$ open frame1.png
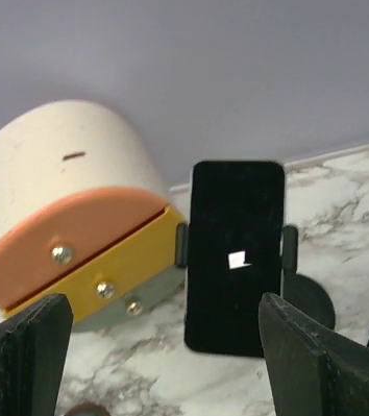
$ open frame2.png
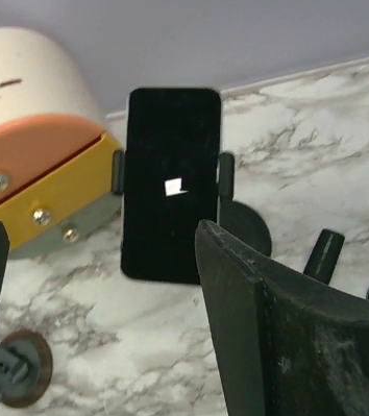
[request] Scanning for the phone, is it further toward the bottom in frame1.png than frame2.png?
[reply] yes
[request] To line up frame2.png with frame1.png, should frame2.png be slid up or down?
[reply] down
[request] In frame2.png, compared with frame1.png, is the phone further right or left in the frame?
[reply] left
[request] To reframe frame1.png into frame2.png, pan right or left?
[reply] right
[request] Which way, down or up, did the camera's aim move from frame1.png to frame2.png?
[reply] down
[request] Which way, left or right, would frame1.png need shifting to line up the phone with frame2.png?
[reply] left
